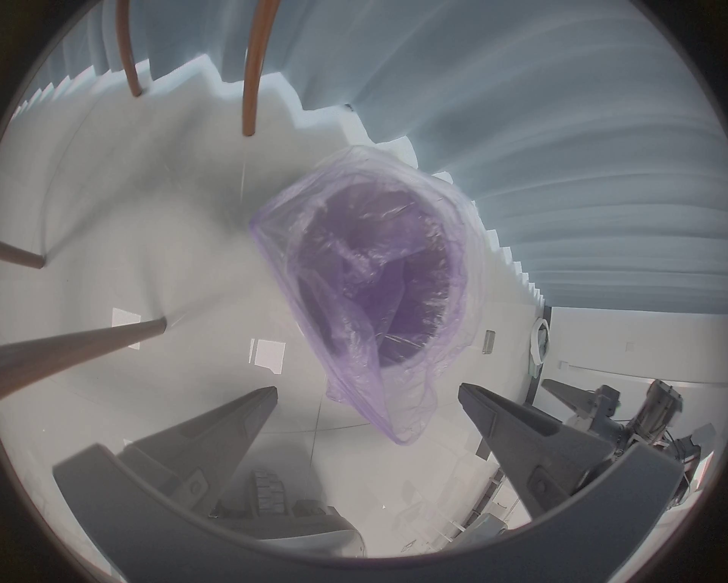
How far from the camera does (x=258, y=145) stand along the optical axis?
13.54 inches

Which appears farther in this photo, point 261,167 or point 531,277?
point 531,277

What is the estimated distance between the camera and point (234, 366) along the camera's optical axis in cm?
36.9

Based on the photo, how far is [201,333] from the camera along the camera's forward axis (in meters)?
0.333

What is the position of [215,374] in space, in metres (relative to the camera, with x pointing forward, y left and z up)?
(0.348, 0.327, -0.180)

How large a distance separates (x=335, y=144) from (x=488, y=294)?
0.873m

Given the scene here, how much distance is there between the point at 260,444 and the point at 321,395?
7.90 inches

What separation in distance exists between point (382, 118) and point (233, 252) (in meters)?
0.471

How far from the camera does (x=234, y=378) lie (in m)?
0.368

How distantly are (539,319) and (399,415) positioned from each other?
171.9 cm

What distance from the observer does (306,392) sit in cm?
45.1

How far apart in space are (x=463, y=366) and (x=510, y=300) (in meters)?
0.591

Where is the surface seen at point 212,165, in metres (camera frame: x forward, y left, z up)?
(0.303, 0.317, 0.266)

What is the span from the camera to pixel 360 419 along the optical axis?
0.525m

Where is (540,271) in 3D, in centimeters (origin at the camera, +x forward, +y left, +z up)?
(96.7, -110.3, 13.1)

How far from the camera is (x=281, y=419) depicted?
0.412 metres

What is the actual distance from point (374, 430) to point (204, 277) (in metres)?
0.635

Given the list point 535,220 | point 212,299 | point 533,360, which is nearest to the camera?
point 212,299

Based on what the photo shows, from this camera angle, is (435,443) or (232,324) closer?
(232,324)

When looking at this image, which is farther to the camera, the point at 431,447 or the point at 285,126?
the point at 431,447

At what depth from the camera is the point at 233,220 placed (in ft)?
1.099

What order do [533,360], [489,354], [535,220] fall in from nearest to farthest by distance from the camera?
[535,220], [489,354], [533,360]

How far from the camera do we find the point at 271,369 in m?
0.411
